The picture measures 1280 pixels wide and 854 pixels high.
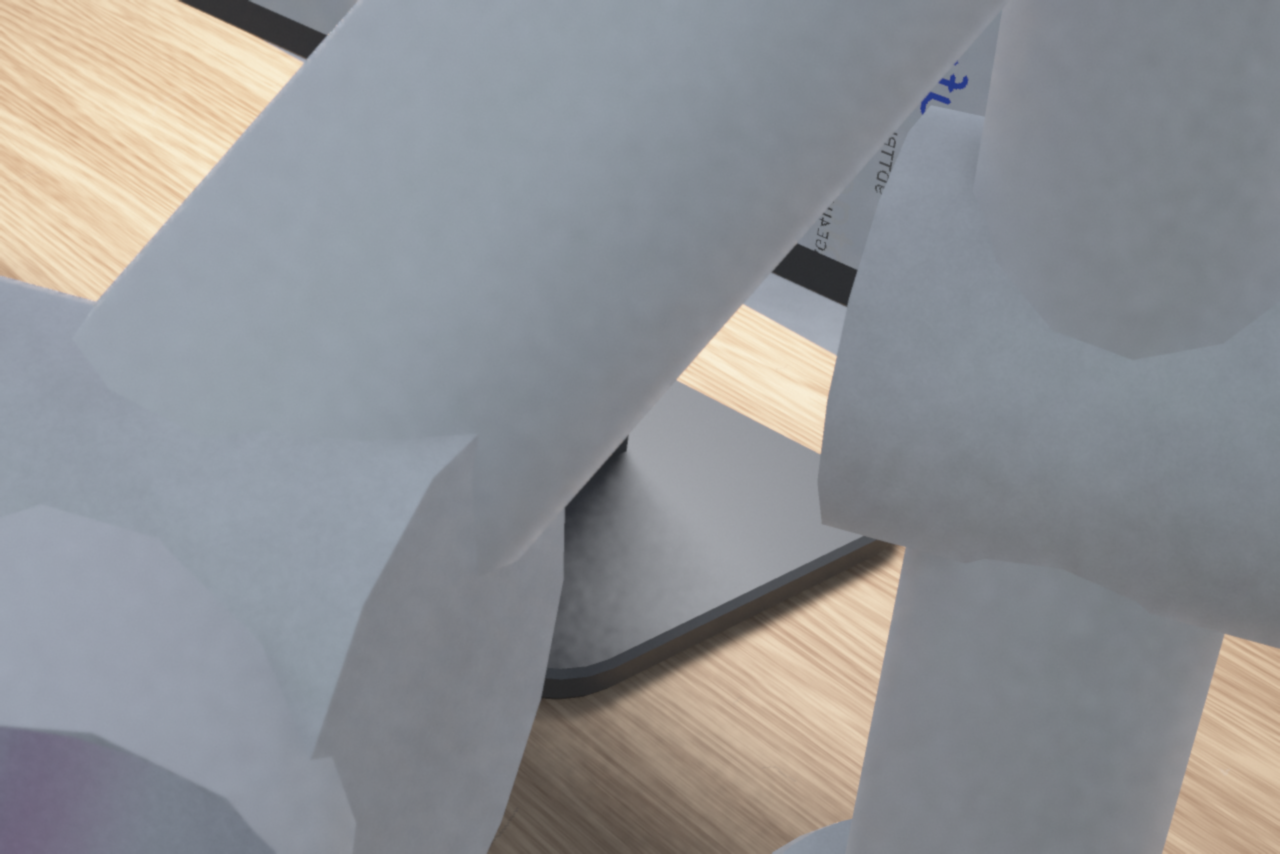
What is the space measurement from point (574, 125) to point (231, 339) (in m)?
0.046

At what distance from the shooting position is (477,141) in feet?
0.760

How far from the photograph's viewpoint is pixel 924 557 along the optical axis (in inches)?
14.92

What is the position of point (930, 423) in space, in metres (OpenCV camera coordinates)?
(0.048, -0.001, 0.343)

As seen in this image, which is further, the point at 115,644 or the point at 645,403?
the point at 645,403

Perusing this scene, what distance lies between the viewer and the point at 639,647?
56.9 centimetres

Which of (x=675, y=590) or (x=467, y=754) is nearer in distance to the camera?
(x=467, y=754)

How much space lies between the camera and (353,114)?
23.6cm

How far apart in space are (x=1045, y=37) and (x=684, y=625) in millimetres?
295

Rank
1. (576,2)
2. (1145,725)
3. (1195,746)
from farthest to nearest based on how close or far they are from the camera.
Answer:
1. (1195,746)
2. (1145,725)
3. (576,2)

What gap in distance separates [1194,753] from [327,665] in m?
0.404

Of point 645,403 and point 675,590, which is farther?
point 675,590

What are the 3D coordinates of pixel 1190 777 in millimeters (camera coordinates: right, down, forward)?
(148, 94, 559)

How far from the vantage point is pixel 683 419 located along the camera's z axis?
693mm

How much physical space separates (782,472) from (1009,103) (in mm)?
346

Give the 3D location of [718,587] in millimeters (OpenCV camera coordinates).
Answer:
(23, 46, 600)

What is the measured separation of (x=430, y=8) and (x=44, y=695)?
0.298ft

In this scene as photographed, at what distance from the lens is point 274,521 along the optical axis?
0.224 m

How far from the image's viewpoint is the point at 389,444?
0.764 feet

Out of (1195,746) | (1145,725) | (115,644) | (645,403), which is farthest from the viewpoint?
(1195,746)

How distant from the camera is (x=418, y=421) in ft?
0.770

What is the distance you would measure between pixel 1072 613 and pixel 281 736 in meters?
0.186

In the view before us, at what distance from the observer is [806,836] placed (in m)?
0.462
